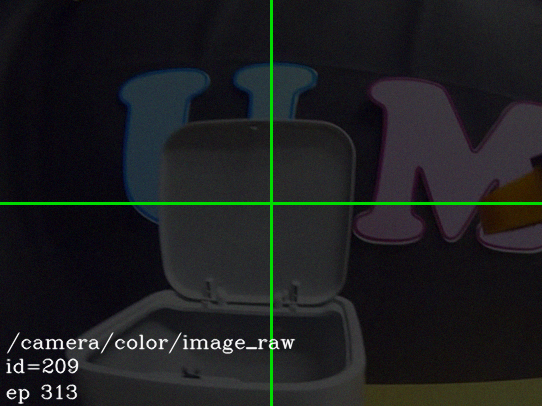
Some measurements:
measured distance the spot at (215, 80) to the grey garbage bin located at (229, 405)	551 mm.
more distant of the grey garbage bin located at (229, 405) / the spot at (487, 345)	The spot at (487, 345).
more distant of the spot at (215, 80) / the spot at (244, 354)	The spot at (215, 80).
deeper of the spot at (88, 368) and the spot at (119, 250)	The spot at (119, 250).
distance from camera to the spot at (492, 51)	501 mm.
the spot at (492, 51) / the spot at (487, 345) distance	630 mm.
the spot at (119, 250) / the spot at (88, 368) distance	501 mm.
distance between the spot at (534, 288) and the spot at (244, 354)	534 mm.
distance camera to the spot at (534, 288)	521 mm.
